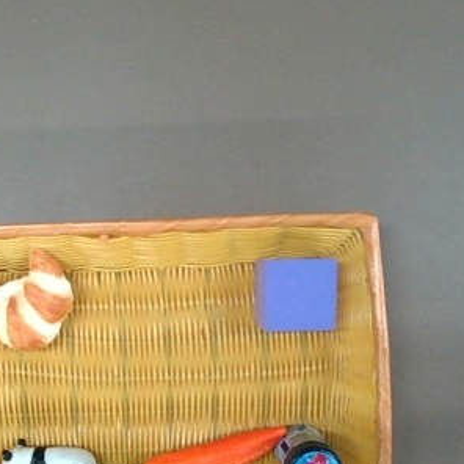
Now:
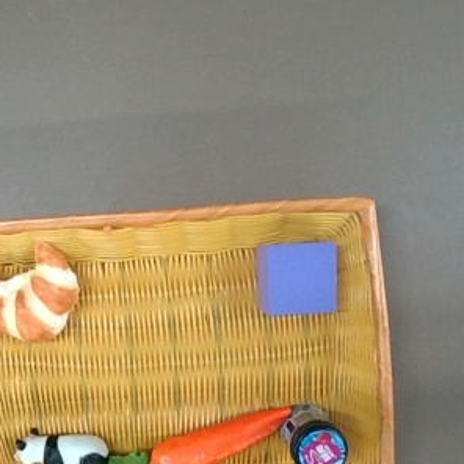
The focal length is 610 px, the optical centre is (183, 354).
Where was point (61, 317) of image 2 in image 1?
[54, 326]
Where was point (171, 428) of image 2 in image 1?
[163, 444]
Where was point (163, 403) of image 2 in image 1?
[155, 418]
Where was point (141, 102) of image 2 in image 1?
[144, 111]
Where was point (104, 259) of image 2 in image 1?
[100, 268]
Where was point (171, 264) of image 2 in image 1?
[168, 275]
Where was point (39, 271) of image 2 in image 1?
[33, 278]
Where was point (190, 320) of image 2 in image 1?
[186, 334]
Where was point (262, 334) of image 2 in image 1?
[259, 351]
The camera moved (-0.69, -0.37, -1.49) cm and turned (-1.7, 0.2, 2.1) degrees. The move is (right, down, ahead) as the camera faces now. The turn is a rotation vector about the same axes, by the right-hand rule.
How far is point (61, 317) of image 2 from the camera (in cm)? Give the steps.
Same point in image 1: (54, 326)
Lens distortion: small
With the camera's turn undone = (54, 326) rotated by (1.7, -0.2, -2.1) degrees = (50, 313)
Parallax in x = 50 − 61 = -11 px
Pixels from centre = 50 − 183 = -133 px
Depth = (focal length × move right − pixels from centre × move ahead) ÷ parallax = (610 × (-0.69) − (-133) × (-1.49)) ÷ (-11) = (-420.9 − 198.17) ÷ (-11) = -619.07 ÷ (-11) = 56.3 cm
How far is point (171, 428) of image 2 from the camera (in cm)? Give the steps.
Same point in image 1: (163, 444)
Lens distortion: small
With the camera's turn undone = (163, 444) rotated by (1.7, -0.2, -2.1) degrees = (164, 426)
Parallax in x = 164 − 171 = -7 px, too small to triangulate
Depth by eye ≈ 60.7 cm
